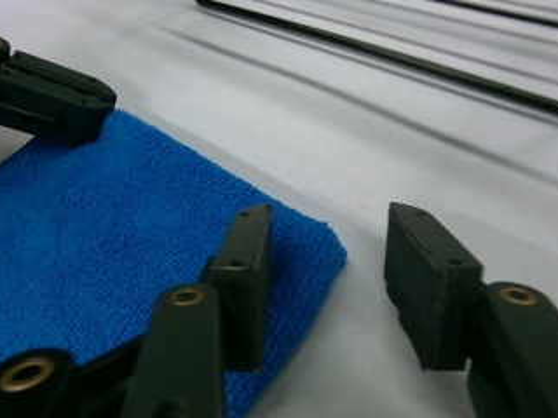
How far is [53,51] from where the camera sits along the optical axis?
0.235 metres

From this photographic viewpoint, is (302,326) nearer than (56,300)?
Yes

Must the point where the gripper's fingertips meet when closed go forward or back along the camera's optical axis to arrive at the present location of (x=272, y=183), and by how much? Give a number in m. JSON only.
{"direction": "forward", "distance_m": 0.032}

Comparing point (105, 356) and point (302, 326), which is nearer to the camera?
point (105, 356)

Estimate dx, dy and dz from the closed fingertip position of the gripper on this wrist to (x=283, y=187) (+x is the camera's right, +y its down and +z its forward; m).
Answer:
(-0.013, -0.015, 0.030)

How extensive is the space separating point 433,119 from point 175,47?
0.140 metres

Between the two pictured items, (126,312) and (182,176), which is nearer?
(126,312)

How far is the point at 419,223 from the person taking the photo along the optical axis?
0.276 ft

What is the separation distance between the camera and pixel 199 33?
0.203m

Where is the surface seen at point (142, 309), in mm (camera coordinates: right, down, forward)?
(-36, 27, 102)

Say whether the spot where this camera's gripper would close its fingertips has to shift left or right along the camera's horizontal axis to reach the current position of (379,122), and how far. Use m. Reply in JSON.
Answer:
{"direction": "right", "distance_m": 0.024}

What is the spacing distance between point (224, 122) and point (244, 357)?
0.116 meters

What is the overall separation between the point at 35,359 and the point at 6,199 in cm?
13.5

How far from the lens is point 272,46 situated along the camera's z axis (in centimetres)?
18.2

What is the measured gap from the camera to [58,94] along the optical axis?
0.514 ft

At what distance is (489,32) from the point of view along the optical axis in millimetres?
150

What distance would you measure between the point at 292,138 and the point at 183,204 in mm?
52

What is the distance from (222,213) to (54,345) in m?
0.056

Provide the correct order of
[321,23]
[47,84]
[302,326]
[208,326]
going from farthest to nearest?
[321,23]
[47,84]
[302,326]
[208,326]

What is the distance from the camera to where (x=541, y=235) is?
10.8 cm

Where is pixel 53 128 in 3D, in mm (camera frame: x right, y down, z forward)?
(-94, -34, 162)

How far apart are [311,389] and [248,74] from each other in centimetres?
13.6

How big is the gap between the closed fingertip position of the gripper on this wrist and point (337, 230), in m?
0.016

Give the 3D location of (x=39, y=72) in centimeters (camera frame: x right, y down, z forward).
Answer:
(-9.9, -5.7, 16.1)

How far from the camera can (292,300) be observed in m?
0.092

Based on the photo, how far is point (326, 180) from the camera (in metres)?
0.138

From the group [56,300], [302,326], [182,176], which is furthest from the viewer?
[182,176]
